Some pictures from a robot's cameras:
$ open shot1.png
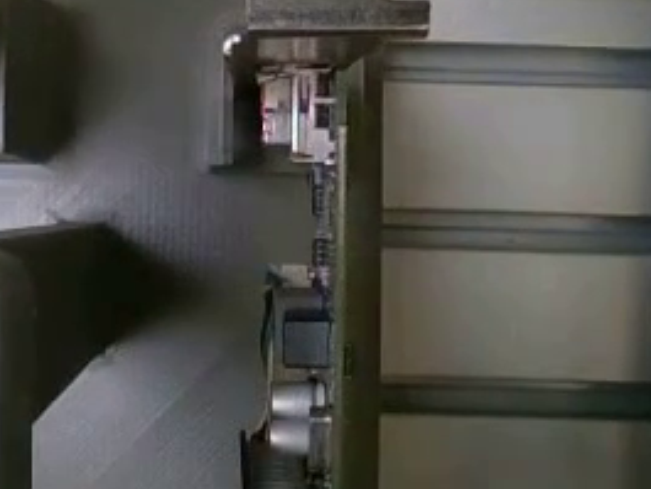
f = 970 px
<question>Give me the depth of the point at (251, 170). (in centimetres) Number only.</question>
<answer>22.2</answer>
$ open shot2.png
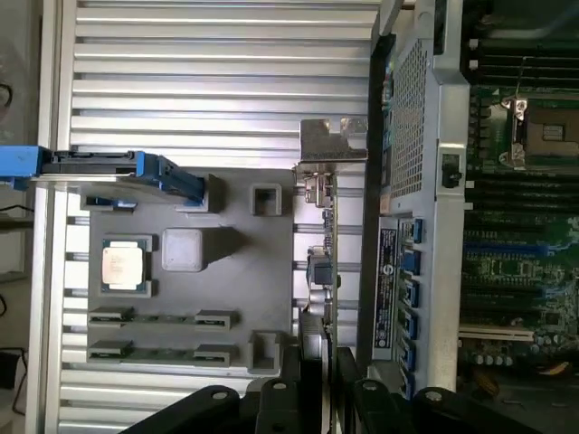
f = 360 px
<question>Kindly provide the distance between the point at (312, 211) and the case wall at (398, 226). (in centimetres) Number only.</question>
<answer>8.8</answer>
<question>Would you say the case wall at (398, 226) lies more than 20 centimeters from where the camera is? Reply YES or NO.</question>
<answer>YES</answer>
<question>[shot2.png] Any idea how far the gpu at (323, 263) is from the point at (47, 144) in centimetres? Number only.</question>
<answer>39.2</answer>
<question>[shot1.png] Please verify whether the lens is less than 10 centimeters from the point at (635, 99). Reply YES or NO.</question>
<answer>NO</answer>
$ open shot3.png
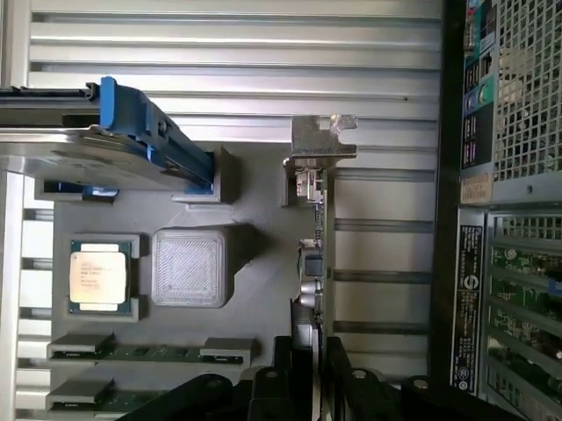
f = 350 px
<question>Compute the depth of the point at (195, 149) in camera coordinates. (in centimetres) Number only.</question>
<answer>18.6</answer>
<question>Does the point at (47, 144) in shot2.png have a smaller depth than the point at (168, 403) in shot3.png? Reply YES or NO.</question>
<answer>NO</answer>
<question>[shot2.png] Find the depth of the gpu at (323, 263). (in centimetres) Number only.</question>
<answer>13.8</answer>
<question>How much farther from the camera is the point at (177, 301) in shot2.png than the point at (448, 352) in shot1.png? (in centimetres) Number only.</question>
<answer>13.8</answer>
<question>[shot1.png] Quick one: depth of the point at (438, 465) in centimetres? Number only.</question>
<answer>23.5</answer>
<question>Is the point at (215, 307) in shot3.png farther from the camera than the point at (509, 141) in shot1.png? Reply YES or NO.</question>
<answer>NO</answer>
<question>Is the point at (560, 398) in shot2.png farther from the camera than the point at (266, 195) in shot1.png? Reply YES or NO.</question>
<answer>YES</answer>
